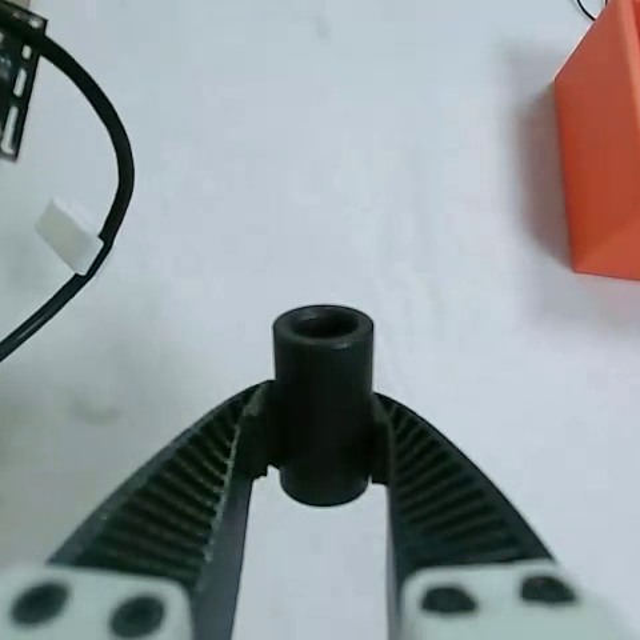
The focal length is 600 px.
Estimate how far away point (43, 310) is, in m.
0.203
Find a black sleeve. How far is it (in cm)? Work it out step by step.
Pixel: (324, 375)
Edge pixels: (324, 304), (324, 506)
Size in the image = 506 − 304 = 202 px
True size ≈ 4.4 cm
Depth = focal length × true size / size in the image = 600 × 4.4 / 202 = 13.1 cm
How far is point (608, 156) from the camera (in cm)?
23.5
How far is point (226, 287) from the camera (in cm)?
21.9
